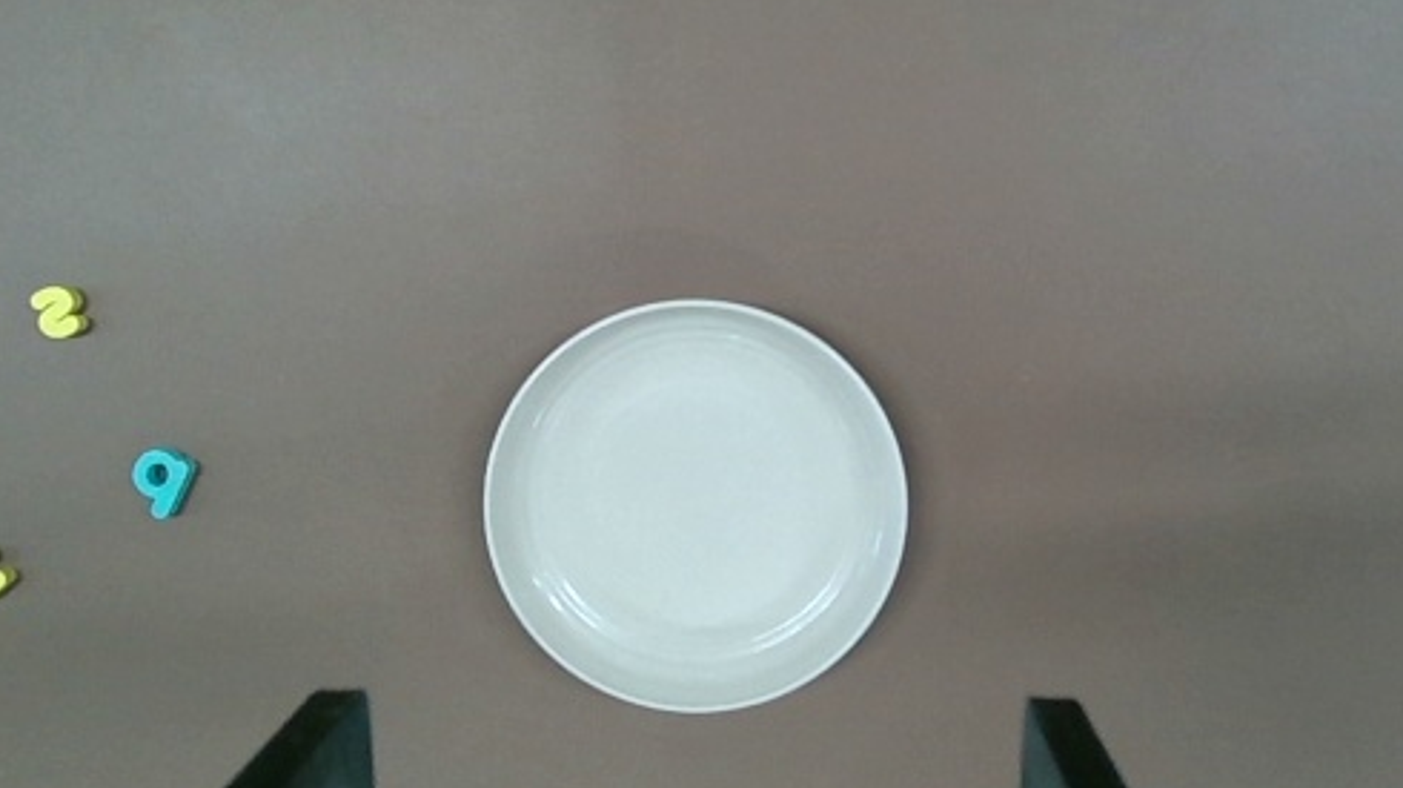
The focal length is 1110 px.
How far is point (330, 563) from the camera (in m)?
0.550
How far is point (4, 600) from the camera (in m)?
0.553
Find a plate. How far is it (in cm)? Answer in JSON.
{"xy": [694, 471], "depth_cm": 53.7}
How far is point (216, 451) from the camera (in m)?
0.544
